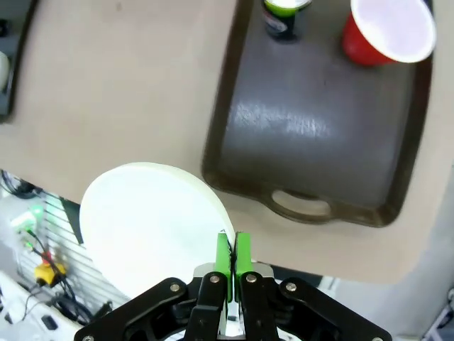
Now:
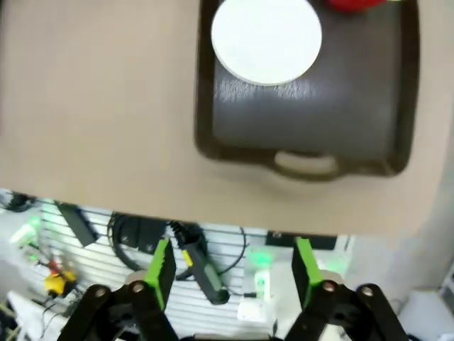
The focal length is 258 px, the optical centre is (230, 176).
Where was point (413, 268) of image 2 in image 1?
[399, 315]
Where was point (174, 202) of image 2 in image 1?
hidden
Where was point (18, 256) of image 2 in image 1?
[15, 240]
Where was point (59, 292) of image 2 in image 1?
[48, 281]
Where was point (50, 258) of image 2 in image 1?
[45, 248]
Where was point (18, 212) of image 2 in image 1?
[23, 199]
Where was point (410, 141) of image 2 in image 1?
[404, 195]
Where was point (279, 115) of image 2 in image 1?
[283, 155]
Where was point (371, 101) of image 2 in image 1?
[372, 153]
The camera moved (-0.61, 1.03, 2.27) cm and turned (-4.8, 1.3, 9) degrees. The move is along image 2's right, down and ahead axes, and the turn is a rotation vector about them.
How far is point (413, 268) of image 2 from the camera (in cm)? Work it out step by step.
Same point in image 1: (399, 315)
Lens distortion: too large to triangulate
Depth by eye ~ 129.9 cm
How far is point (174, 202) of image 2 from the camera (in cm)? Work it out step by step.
Same point in image 1: hidden, so can't triangulate
Depth by eye ~ 37.0 cm
